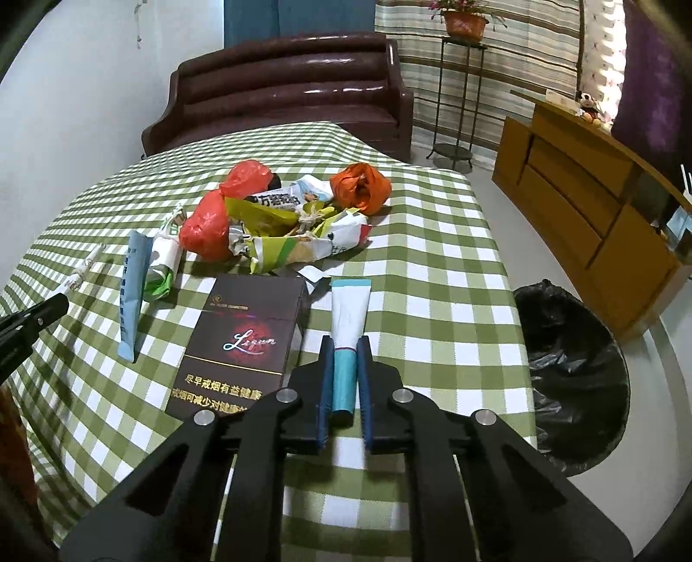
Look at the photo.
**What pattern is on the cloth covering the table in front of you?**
Green and white checks

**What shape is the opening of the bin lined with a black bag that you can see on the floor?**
The bin's opening is round.

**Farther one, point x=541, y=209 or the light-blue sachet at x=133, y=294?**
Point x=541, y=209.

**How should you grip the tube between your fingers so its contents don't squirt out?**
Gently, without squeezing hard

